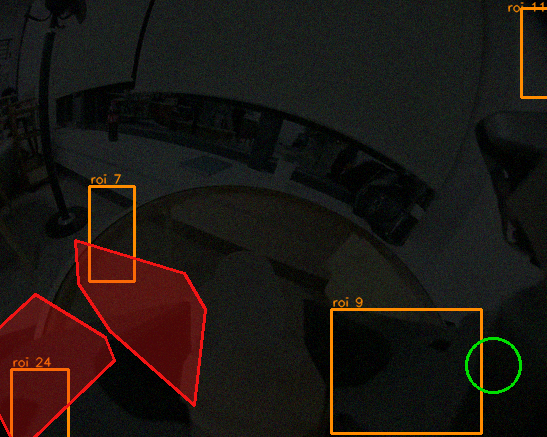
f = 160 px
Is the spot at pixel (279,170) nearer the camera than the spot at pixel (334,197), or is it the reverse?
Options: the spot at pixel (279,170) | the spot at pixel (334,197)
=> the spot at pixel (279,170)
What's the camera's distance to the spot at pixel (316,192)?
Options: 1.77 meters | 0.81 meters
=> 0.81 meters
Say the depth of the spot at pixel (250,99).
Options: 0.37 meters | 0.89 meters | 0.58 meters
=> 0.58 meters
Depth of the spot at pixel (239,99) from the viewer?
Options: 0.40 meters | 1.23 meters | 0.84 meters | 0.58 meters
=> 0.58 meters
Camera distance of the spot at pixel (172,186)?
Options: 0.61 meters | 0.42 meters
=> 0.61 meters
